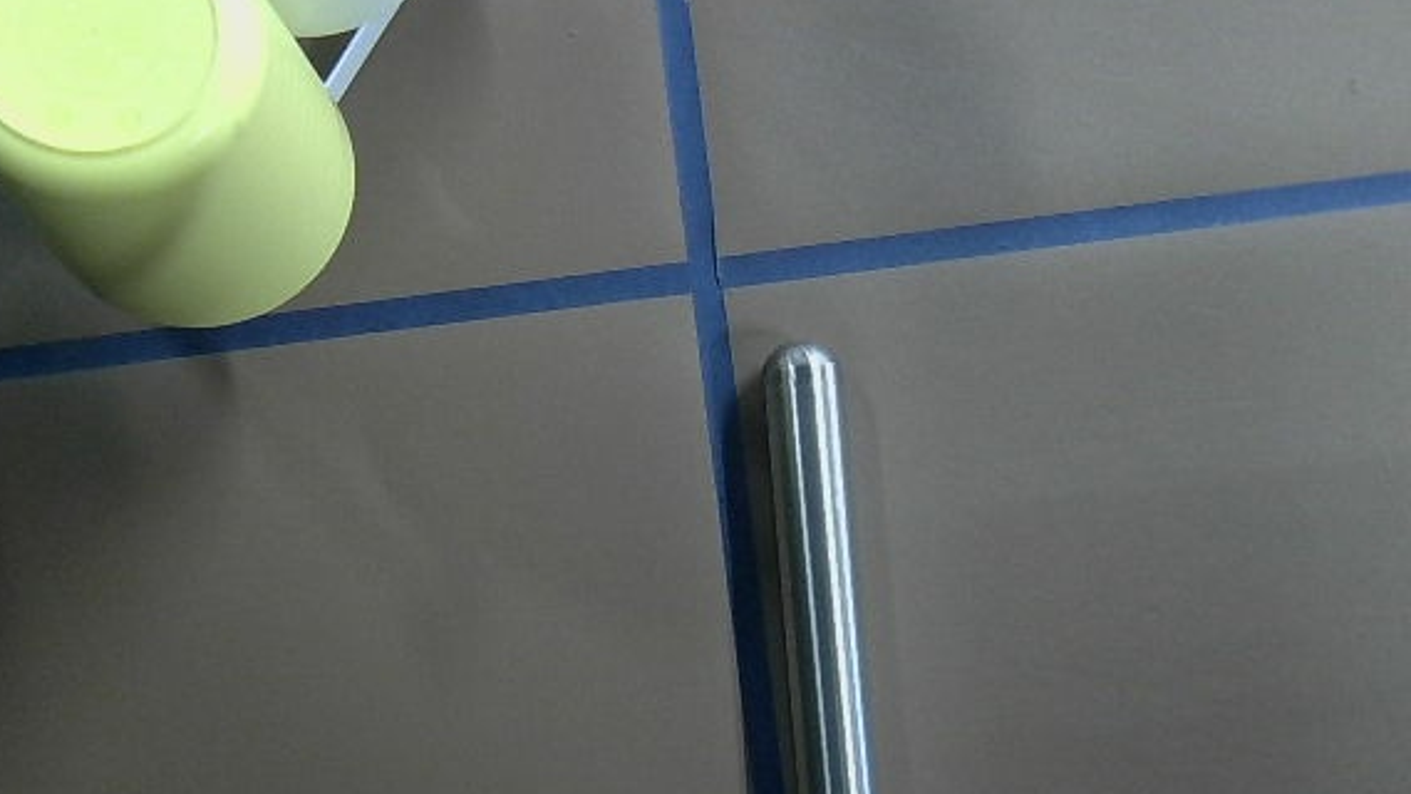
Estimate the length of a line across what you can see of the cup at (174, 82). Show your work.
Physical size ≈ 5.6 cm
Edge pixels: (17, 195), (273, 12)
Size in the image = √((273 − 17)² + (195 − 12)²) = 315 px
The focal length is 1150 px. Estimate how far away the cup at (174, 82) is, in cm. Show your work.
Depth = focal length × physical size ÷ size in the image = 1150 × 5.6 ÷ 315 = 20.4 cm
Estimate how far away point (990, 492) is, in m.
0.356
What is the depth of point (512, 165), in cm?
35.3
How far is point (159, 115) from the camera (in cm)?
20.0
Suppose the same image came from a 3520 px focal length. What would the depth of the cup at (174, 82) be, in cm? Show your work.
Depth = focal length × physical size ÷ size in the image = 3520 × 5.6 ÷ 315 = 62.6 cm
